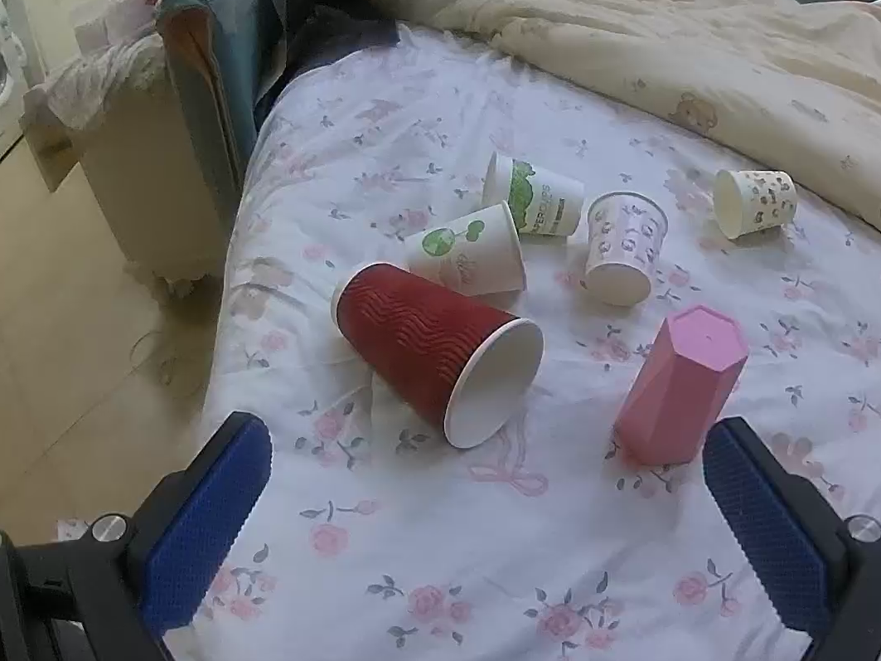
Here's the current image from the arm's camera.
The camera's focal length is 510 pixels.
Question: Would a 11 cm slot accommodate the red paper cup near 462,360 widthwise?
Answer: Yep.

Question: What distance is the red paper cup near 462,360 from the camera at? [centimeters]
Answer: Depth: 26.3 cm.

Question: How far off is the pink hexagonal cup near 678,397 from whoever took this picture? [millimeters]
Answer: Around 265 mm.

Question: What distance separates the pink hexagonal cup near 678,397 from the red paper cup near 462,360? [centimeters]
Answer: Estimated: 12.2 cm.

